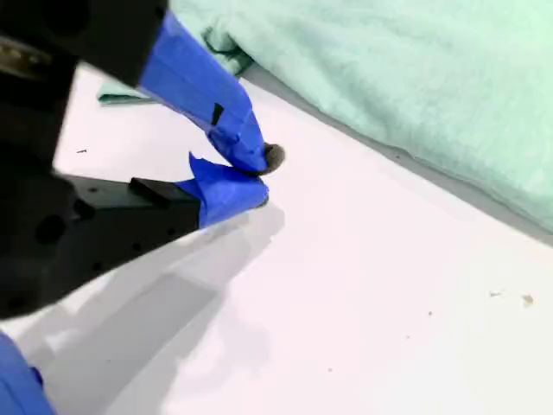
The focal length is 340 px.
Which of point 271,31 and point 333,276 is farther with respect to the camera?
point 271,31

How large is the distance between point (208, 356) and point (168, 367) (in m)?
0.01

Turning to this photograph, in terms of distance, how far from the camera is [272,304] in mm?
98

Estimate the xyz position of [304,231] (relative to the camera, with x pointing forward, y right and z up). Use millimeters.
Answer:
(107, 8, -6)

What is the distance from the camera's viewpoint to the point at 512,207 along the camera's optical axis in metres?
0.09

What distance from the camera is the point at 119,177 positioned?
0.471 feet

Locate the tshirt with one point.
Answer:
(415, 78)

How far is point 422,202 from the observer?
0.10 metres

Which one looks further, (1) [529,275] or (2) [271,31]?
(2) [271,31]

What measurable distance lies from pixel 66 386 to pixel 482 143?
0.14m

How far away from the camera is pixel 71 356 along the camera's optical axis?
0.11 meters

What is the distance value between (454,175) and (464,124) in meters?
0.02

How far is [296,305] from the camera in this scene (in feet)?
0.32

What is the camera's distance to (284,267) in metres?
0.10

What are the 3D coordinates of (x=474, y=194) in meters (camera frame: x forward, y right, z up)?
(0.098, 0.056, 0.005)

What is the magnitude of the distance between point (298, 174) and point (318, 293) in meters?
0.04

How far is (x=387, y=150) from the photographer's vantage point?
113 millimetres
